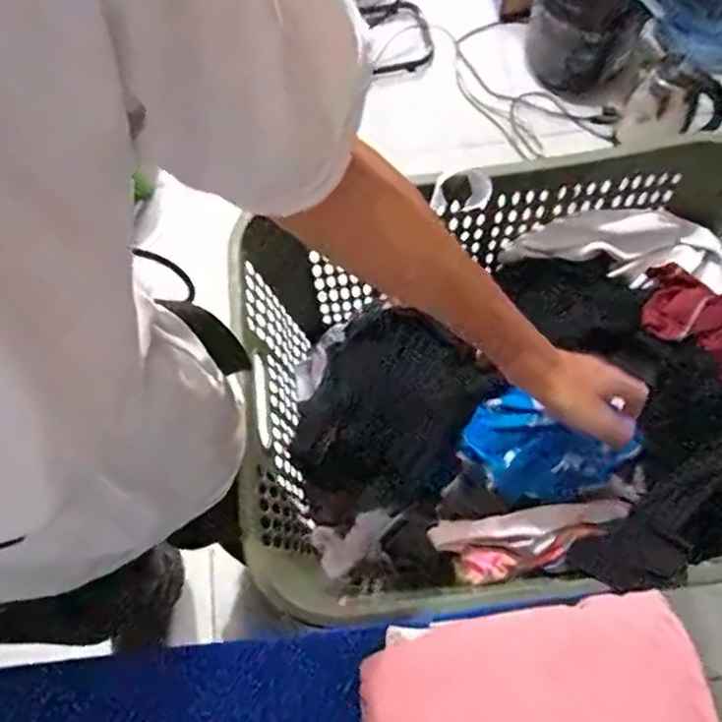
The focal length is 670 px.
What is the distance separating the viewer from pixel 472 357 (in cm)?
68.8

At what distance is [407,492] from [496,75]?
1325mm

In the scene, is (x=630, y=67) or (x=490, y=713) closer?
(x=490, y=713)

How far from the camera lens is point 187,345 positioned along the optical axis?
1.539 ft

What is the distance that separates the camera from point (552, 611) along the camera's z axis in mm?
428

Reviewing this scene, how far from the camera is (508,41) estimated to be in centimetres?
165.8

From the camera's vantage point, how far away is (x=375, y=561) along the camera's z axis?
0.703 m

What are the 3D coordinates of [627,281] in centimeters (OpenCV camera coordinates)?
(30.5, -9.1, 76.3)

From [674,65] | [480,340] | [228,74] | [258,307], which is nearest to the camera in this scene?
[228,74]

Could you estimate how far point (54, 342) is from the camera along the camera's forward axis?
0.857ft

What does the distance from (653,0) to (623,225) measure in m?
0.938

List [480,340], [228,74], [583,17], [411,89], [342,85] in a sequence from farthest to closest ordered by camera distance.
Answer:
[411,89]
[583,17]
[480,340]
[342,85]
[228,74]

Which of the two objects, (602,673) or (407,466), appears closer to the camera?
(602,673)

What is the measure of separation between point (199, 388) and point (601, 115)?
140.5 centimetres

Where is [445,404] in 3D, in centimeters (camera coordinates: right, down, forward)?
(8.8, 4.6, 69.6)

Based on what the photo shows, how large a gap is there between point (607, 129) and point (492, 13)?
57.4 cm

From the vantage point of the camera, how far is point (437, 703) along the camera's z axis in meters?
0.420

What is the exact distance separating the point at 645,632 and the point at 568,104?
1463 millimetres

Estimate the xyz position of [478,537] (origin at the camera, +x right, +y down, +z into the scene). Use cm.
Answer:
(10.9, 16.3, 61.6)

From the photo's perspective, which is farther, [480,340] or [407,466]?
[407,466]

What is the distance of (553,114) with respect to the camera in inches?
63.80

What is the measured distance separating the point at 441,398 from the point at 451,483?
8.8 cm

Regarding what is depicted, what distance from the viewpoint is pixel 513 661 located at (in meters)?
0.422
